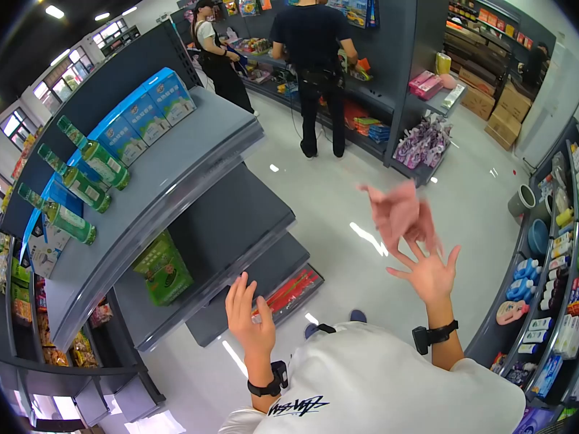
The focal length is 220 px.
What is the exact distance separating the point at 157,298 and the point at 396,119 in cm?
175.7

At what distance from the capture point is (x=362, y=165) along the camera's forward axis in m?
2.016

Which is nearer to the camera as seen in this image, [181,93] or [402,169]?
[181,93]

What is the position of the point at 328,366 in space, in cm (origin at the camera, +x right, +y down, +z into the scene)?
(6.7, 26.6, 32.6)

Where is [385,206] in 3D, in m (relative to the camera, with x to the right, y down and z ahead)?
(0.245, -0.028, 0.530)

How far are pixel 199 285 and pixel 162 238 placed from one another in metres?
0.177

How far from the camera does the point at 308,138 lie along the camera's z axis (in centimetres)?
189.0

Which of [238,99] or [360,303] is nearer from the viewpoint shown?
[360,303]

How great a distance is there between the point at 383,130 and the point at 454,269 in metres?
1.777

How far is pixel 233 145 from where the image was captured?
1.027ft

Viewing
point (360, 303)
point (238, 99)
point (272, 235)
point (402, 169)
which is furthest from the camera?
point (238, 99)

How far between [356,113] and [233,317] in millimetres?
2167

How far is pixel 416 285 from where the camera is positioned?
43.2cm

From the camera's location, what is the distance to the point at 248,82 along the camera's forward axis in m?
2.872

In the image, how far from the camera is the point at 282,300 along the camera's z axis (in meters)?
1.385

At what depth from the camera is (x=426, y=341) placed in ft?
1.245

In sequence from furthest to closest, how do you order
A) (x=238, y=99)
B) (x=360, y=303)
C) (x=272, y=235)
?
1. (x=238, y=99)
2. (x=360, y=303)
3. (x=272, y=235)

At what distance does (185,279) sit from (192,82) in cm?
51.9

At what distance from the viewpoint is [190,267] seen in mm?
587

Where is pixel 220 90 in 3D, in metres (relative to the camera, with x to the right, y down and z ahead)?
(-0.868, -1.579, 2.362)

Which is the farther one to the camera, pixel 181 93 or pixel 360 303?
pixel 360 303

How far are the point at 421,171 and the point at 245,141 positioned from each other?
191.8cm

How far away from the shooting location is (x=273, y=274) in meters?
1.102
